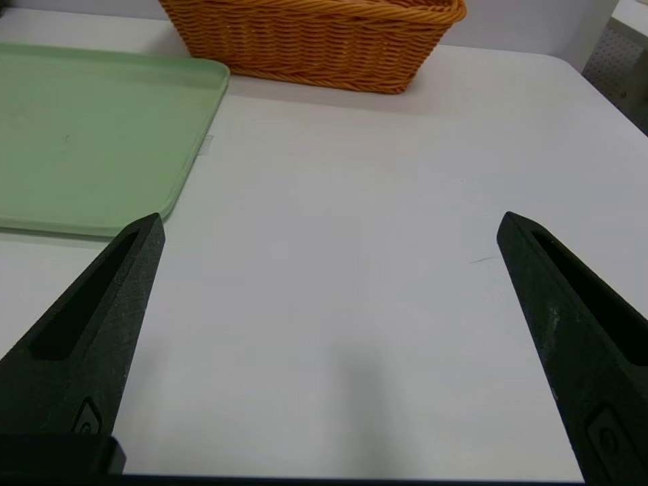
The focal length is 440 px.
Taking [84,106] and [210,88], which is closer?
[84,106]

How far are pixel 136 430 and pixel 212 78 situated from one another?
1.158 feet

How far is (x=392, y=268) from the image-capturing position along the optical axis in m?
0.26

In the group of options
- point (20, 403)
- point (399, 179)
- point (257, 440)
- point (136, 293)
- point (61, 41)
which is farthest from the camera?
point (61, 41)

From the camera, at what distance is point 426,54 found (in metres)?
0.41

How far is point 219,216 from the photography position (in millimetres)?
280

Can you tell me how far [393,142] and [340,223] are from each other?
0.401 feet

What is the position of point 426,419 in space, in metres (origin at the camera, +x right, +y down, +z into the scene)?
(0.045, 0.077, 0.194)

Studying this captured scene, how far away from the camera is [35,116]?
34.4cm

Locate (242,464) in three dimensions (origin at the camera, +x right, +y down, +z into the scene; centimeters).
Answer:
(-3.2, 8.8, 17.0)

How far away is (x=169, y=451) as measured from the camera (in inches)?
6.70

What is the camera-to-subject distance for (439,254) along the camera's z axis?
0.28 meters

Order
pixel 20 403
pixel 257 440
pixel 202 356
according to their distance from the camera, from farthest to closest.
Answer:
pixel 202 356, pixel 257 440, pixel 20 403

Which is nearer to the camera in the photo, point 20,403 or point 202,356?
point 20,403

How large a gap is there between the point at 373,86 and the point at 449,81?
0.10 metres

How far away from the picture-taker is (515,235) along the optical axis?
0.12m

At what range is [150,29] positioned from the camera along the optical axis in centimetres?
52.6

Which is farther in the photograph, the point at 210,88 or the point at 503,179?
the point at 210,88

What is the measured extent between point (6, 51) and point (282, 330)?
1.438 ft

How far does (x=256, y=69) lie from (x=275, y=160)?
0.16 m

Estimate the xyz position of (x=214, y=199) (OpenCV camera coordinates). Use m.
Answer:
(-0.074, -0.029, 0.292)

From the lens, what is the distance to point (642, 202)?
1.129 feet

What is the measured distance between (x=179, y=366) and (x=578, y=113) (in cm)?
45.0
